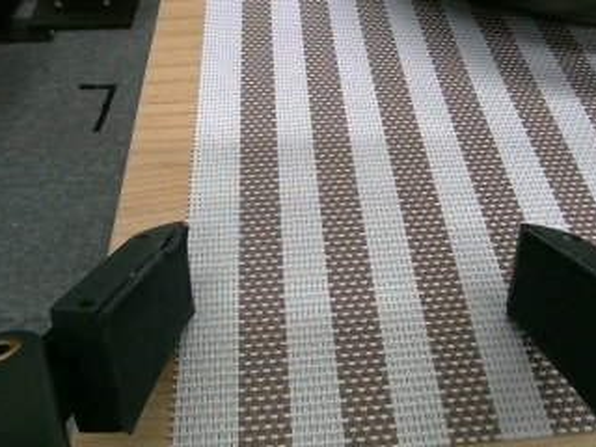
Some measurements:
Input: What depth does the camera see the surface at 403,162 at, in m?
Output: Roughly 0.121 m.
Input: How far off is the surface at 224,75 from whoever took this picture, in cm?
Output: Roughly 14.1 cm.
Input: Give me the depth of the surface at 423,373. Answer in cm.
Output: Roughly 9.2 cm.
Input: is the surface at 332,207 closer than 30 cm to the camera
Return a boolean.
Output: True
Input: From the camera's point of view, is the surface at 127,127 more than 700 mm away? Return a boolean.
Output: True
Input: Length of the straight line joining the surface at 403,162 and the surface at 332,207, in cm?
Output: Roughly 2.7 cm.
